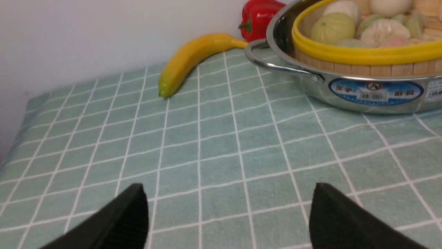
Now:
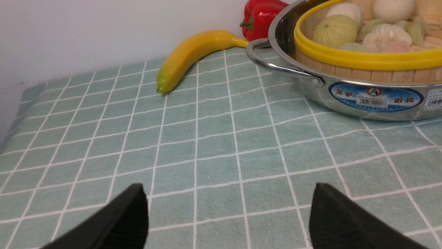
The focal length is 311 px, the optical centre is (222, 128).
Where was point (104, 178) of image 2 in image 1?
[109, 182]
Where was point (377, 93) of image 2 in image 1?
[376, 87]
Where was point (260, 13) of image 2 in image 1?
[258, 14]
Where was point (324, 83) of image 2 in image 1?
[323, 80]
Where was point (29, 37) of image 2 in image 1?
[32, 47]
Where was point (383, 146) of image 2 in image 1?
[385, 139]
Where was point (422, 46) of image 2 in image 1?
[421, 38]
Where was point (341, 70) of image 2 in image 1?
[340, 66]
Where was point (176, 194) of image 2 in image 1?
[180, 195]
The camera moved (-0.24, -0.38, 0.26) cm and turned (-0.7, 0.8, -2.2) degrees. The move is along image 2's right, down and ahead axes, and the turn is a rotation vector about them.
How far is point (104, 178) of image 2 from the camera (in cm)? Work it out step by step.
Same point in image 1: (109, 182)
Lens distortion: small
With the camera's turn undone = (109, 182) rotated by (0.7, -0.8, 2.2) degrees = (102, 174)
Parallax in y = 174 − 178 = -4 px, too small to triangulate
Depth by eye ≈ 34.4 cm
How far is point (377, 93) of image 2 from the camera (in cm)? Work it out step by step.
Same point in image 1: (376, 87)
Lens distortion: small
With the camera's turn undone = (376, 87) rotated by (0.7, -0.8, 2.2) degrees = (372, 89)
Parallax in x = 372 − 377 = -5 px, too small to triangulate
Depth by eye ≈ 28.3 cm
